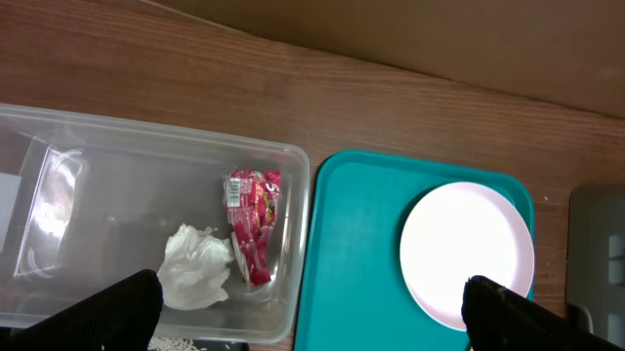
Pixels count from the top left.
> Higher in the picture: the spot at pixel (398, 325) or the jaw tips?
The jaw tips
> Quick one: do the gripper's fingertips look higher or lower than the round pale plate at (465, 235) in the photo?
Lower
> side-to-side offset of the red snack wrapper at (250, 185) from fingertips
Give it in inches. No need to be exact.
3 to the left
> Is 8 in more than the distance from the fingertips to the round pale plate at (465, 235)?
No
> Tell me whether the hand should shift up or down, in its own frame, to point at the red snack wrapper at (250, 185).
down
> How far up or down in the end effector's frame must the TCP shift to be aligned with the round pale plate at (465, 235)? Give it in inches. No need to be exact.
7 down
